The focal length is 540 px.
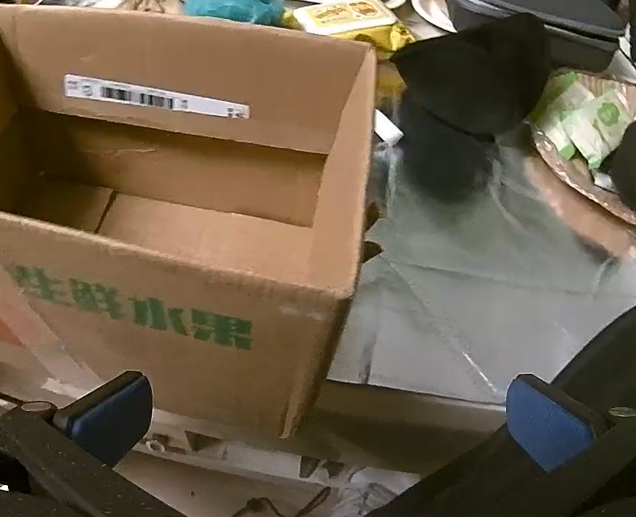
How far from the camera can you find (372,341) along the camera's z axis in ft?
1.24

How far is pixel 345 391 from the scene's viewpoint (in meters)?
0.36

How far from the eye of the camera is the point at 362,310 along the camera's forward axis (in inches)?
15.40

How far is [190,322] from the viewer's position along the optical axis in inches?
8.68

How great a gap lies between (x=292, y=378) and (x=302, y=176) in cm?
16.4

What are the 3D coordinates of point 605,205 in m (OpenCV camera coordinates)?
(0.261, -0.048, 0.447)

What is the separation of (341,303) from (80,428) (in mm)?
116

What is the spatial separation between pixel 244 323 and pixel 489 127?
1.153 ft

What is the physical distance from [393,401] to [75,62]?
0.31 m

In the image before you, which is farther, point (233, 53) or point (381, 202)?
point (381, 202)

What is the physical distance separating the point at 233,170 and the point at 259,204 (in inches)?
1.43

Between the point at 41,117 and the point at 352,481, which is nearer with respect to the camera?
the point at 41,117

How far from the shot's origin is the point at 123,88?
323 mm

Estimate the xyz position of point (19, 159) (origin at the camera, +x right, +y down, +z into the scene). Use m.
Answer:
(-0.228, -0.074, 0.367)

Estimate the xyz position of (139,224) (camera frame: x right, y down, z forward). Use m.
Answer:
(-0.135, -0.025, 0.398)

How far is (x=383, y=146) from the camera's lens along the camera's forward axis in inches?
19.15

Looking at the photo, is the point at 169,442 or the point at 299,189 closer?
the point at 299,189

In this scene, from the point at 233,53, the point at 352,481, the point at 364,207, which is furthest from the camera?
the point at 352,481

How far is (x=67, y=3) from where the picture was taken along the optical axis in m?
0.58

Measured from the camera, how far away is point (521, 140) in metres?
0.51

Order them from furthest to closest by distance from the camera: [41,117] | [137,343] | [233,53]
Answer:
[41,117]
[233,53]
[137,343]

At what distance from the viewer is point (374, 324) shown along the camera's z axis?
0.39 m

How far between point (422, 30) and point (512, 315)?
375 millimetres
